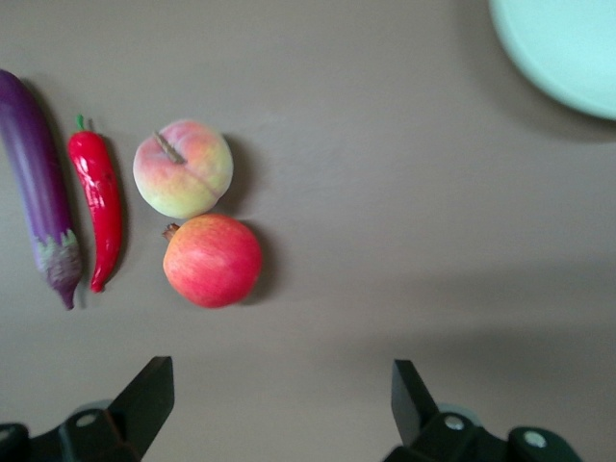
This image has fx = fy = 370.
| fingertip plane to the red fruit @ <213, 261> | 12 centimetres |
| lateral correction for the red fruit @ <213, 261> | left |
